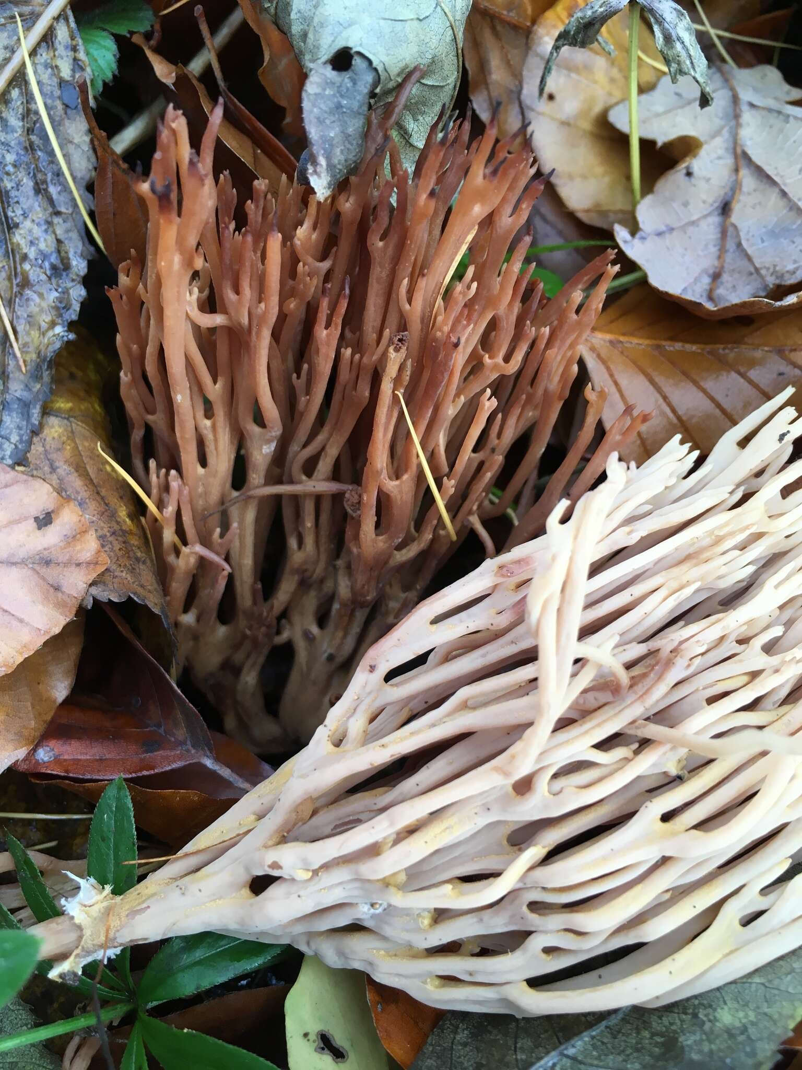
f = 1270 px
Depth to the reddish-brown leaf at column 132, row 722, please. [cm] Digits only.
=> 17.0
How far does the camera sit from the yellow pine needle at column 52, row 136? [cm] Digits only.
=> 16.9
the depth at the green leaf at column 201, row 965? [cm] Digits only.
=> 15.2
Let me know the depth of the fallen leaf at column 94, row 473. [cm] Digits only.
=> 17.0
Is the forked branch of fungus at column 330, row 403 more than 40 cm from where the picture was taken?
=> No
Any idea how far the reddish-brown leaf at column 132, row 722 is from the yellow pine needle at column 52, row 136? [cm] Digits only.
=> 7.9
Could you work out the distance between the fallen leaf at column 94, row 473 and the forked branch of fungus at column 330, row 403? [cm] Digits only.
=> 3.3
